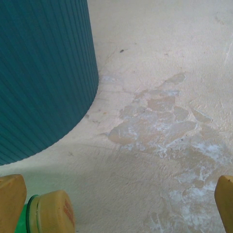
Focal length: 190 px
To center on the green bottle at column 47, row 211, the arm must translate left.
